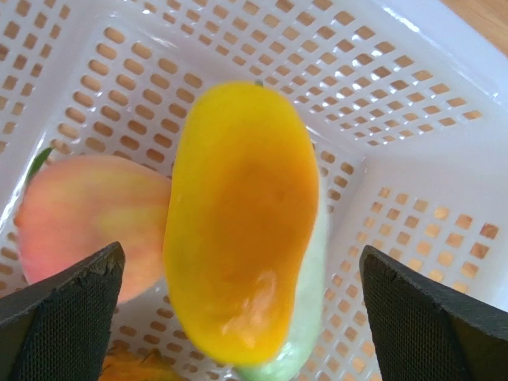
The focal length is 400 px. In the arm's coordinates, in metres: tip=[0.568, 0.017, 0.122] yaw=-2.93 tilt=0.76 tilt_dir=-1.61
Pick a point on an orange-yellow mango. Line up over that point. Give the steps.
Orange-yellow mango: pixel (243, 218)
Spot straight below the gripper: (242, 254)
Offset right in the image ~ 0.000 m
Offset up in the image ~ 0.013 m
Image right, in the arm's axes = (cos(yaw), sin(yaw)) = (cos(-2.93), sin(-2.93)) = (-0.978, -0.210)
Image up, in the arm's axes = (-sin(yaw), cos(yaw)) = (0.210, -0.978)
Move = offset right * image right + offset up * image up = 0.000 * (-0.978, -0.210) + 0.013 * (0.210, -0.978) = (0.003, -0.013) m
Target = tip + move = (0.568, 0.017) + (0.003, -0.013) = (0.571, 0.004) m
Length of the move = sqrt(0.003**2 + (-0.013)**2) = 0.013 m
Lined up before the move (within 0.02 m)? 0.013 < 0.02, so yes
